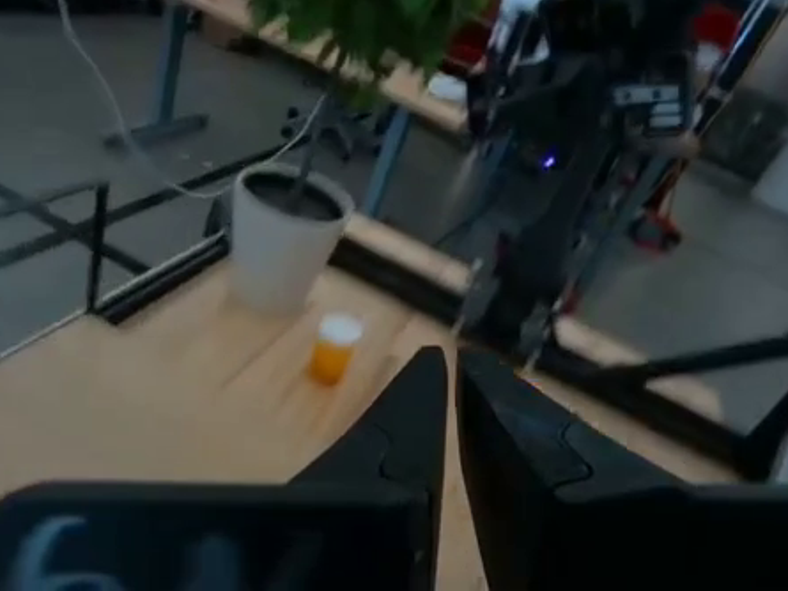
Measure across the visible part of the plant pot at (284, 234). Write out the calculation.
Physical size ≈ 11.4 cm
Edges: (232, 214), (326, 260)
Size in pixels = sqrt((326 - 232)^2 + (260 - 214)^2) = 105 px
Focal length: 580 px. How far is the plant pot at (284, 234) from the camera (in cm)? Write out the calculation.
Distance = focal length * physical size / size in pixels = 580 * 11.4 / 105 = 63.0 cm
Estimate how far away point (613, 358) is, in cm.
87.8
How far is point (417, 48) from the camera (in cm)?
49.6
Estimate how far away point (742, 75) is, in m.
4.695
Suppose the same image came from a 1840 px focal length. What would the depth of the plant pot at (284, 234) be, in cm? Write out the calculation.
Distance = focal length * physical size / size in pixels = 1840 * 11.4 / 105 = 199.8 cm
